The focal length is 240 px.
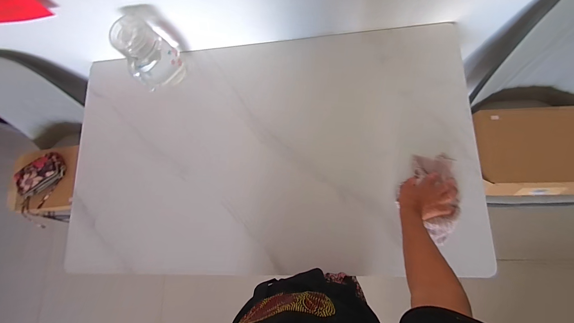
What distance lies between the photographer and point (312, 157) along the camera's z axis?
2.321 ft

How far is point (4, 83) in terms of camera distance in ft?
3.02

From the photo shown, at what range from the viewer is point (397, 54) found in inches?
27.72

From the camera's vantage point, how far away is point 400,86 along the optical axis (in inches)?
27.79

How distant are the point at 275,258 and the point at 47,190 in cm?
110.8

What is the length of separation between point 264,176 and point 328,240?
0.25 metres

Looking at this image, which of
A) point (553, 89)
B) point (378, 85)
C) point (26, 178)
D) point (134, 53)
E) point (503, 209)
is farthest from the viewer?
point (503, 209)

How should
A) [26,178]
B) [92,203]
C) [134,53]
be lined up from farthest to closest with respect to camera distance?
1. [26,178]
2. [92,203]
3. [134,53]

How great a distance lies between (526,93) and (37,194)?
2039 mm

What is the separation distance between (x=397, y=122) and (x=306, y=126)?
25.8 centimetres

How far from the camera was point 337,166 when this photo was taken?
701 millimetres

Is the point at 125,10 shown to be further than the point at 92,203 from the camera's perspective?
No

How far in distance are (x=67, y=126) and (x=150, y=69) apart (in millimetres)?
887

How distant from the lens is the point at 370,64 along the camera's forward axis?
70.4 cm

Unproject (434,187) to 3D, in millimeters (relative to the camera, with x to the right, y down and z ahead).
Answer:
(364, 63, 604)

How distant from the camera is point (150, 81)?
681 mm

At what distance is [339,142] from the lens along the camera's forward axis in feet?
2.29

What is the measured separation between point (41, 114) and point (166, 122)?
0.77 m

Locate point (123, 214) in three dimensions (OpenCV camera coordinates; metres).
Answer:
(-0.538, 0.174, 0.802)

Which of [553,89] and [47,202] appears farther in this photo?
[47,202]

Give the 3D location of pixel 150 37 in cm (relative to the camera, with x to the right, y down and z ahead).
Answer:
(-35.4, -32.3, 63.4)

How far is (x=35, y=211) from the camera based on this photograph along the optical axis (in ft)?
3.61

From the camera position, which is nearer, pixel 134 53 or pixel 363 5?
pixel 134 53
